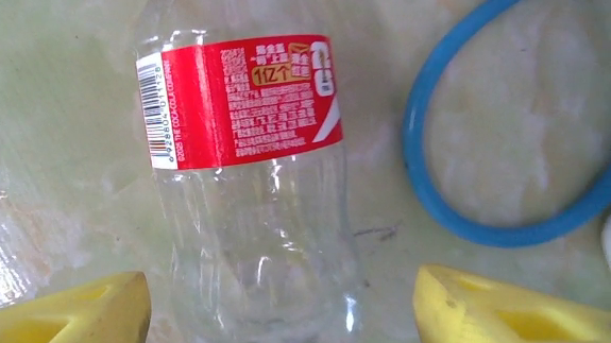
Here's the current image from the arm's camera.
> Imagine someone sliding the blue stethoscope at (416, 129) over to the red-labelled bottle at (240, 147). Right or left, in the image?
left
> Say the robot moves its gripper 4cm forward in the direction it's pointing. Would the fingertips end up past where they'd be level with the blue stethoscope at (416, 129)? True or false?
false
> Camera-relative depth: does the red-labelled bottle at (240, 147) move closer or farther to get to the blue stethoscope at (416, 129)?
farther
